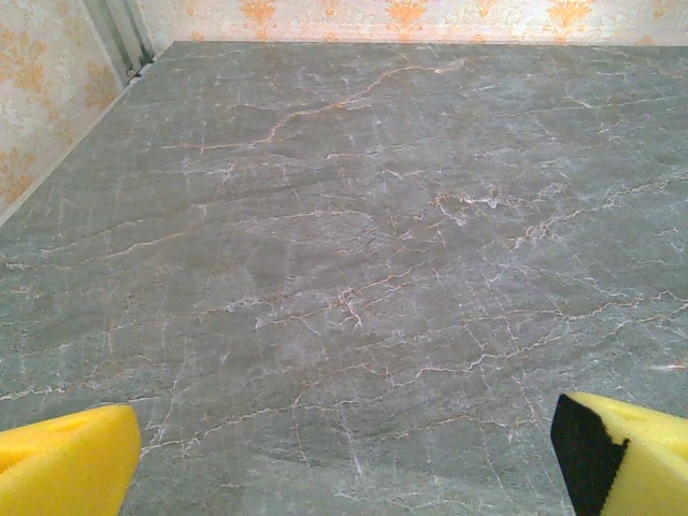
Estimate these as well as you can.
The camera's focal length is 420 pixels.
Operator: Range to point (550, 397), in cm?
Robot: About 17.4 centimeters
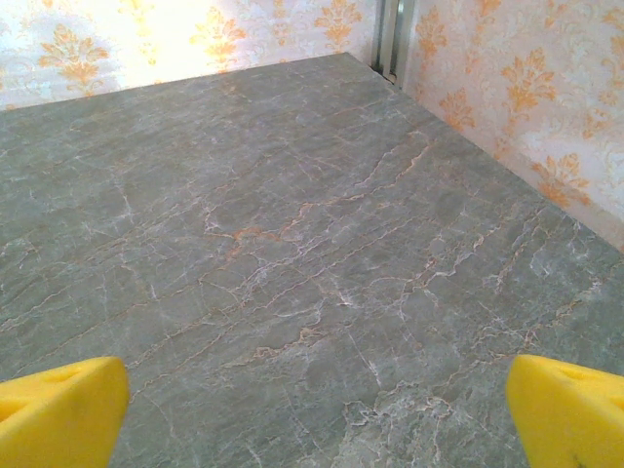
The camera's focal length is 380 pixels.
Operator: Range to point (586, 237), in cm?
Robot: About 24.0 centimeters
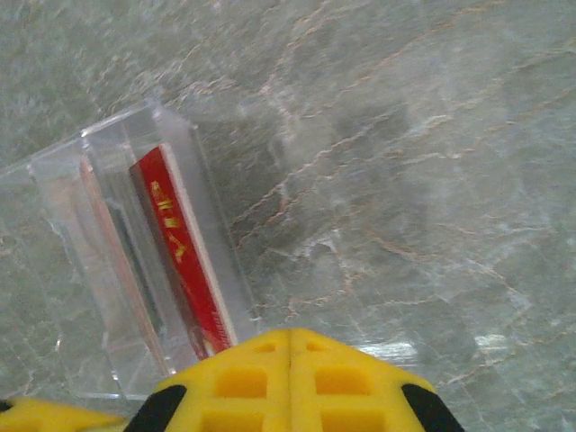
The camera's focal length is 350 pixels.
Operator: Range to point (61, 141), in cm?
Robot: About 18.3 centimeters
